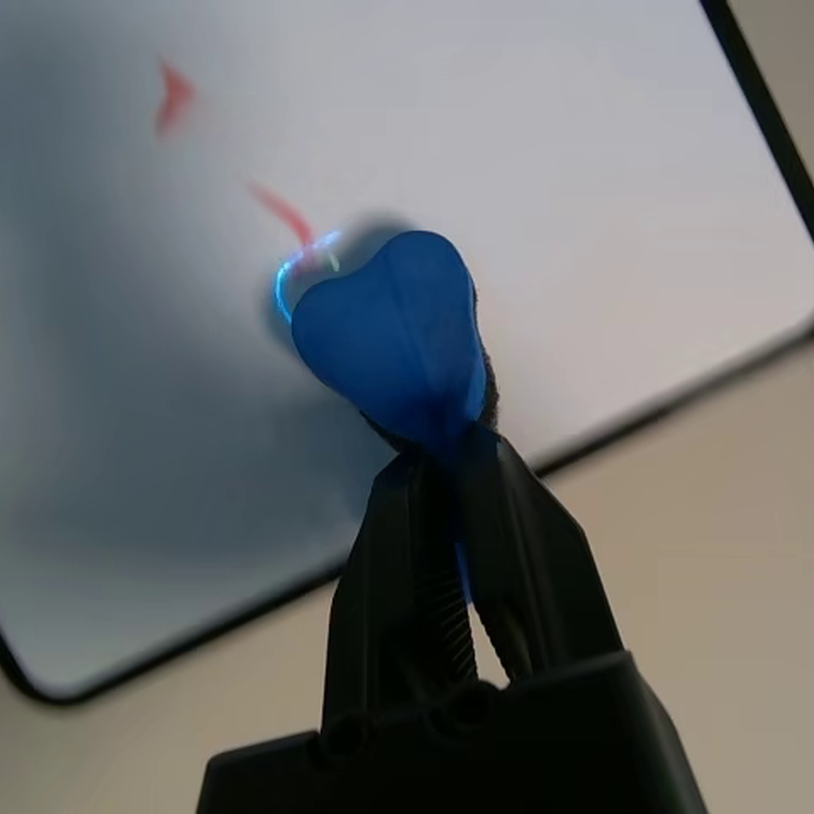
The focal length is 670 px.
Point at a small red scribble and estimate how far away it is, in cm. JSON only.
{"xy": [265, 195], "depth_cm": 18.1}
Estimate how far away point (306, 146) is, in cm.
18.0
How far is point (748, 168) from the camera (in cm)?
18.9
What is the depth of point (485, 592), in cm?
9.0
